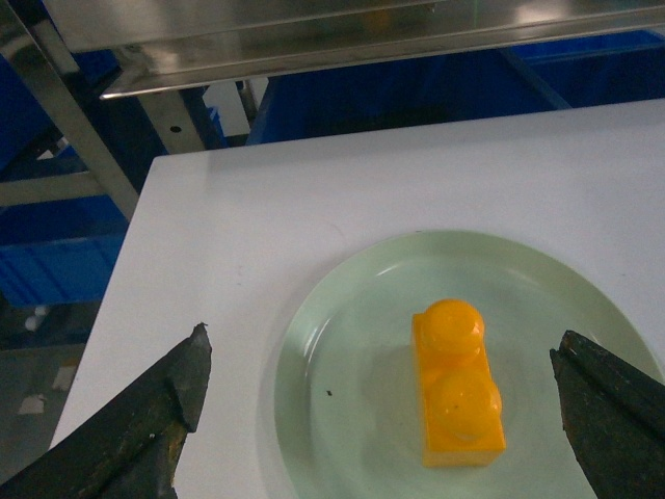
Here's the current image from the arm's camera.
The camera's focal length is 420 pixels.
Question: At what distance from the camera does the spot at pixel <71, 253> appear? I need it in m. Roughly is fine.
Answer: 0.79 m

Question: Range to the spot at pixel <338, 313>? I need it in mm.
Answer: 244 mm

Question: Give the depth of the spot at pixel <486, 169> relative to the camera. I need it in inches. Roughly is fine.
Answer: 12 in

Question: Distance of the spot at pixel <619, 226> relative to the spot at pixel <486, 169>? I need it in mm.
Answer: 95 mm

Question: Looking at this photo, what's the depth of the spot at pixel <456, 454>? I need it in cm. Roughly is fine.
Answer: 17 cm

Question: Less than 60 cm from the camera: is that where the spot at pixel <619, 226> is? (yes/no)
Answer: Yes

